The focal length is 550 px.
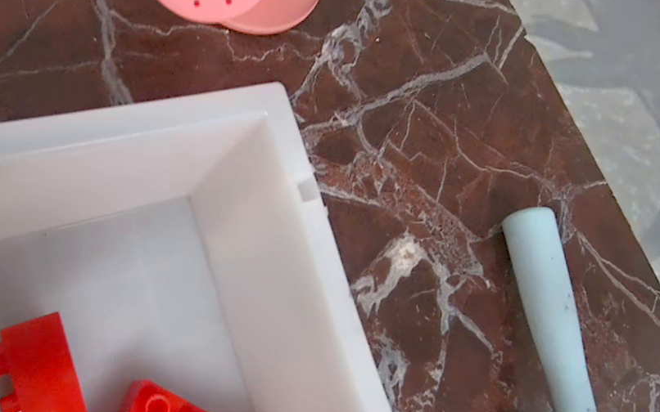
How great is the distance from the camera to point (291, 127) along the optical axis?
0.591 ft

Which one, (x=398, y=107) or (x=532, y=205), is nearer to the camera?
(x=398, y=107)

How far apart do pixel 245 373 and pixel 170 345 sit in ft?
0.112

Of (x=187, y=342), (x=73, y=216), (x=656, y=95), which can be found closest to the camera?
(x=73, y=216)

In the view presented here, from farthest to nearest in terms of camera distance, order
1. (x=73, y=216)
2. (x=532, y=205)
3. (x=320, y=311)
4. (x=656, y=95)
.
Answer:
(x=656, y=95) → (x=532, y=205) → (x=73, y=216) → (x=320, y=311)

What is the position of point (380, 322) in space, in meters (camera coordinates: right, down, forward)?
(0.022, 0.054, 0.276)

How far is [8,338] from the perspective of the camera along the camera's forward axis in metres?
0.155

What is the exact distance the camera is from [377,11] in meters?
0.334

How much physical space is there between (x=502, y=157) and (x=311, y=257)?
21.4 centimetres

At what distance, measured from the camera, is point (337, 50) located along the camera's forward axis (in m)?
0.309

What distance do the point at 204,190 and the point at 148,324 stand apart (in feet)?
0.184

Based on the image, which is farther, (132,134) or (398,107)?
(398,107)

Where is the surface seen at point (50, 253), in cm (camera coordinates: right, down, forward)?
(-10.8, 1.7, 19.6)

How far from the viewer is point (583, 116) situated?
467 mm

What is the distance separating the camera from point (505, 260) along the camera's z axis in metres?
0.333

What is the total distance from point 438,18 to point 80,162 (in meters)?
0.265

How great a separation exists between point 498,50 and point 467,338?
0.175 metres

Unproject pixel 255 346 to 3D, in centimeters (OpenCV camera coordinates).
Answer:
(-3.1, 5.2, 21.4)

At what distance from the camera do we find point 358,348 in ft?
0.566

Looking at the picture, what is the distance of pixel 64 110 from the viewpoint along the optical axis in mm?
218

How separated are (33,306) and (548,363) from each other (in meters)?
0.248

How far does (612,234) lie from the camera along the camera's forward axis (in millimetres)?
390

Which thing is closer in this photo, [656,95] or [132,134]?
[132,134]
